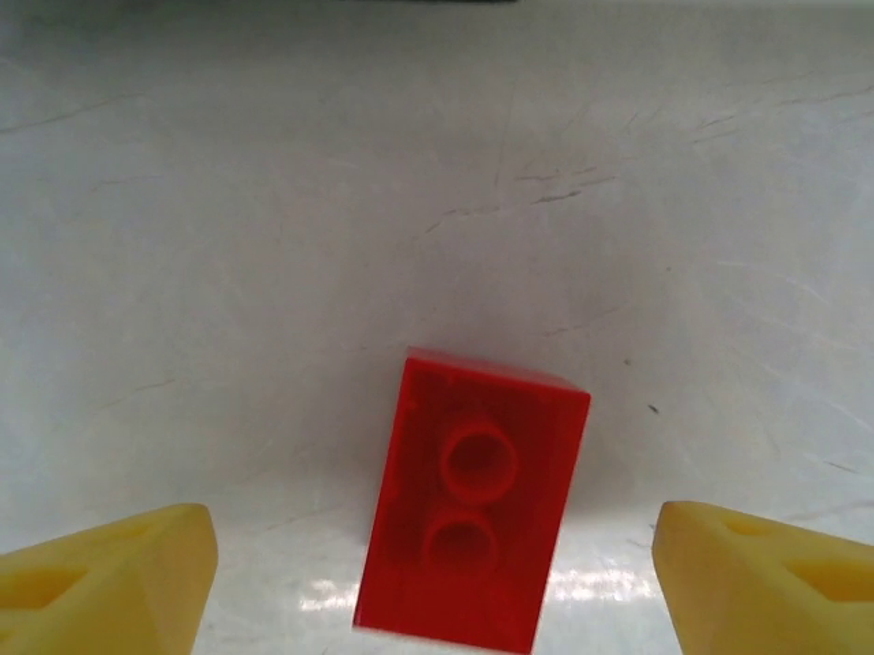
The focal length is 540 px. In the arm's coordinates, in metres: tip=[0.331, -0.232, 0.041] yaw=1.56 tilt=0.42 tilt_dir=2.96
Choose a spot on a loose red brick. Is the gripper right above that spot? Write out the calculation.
Loose red brick: pixel (474, 497)
Spot straight below the gripper: (433, 531)
Error right in the picture ≈ 0.007 m
Error up in the picture ≈ 0.007 m
Picture right, in the arm's axes = (cos(yaw), sin(yaw)) = (cos(1.56), sin(1.56)) = (0.011, 1.000)
Picture up, in the arm's axes = (-sin(yaw), cos(yaw)) = (-1.000, 0.011)
Move = error right × picture right + error up × picture up = 0.007 × (0.011, 1.000) + 0.007 × (-1.000, 0.011) = (-0.007, 0.007) m
New position = tip + move = (0.331, -0.232) + (-0.007, 0.007) = (0.324, -0.225) m
Length of the move = √((-0.007)² + 0.007²) = 0.010 m
Lined up (within 0.02 m)? 0.010 < 0.02, so yes
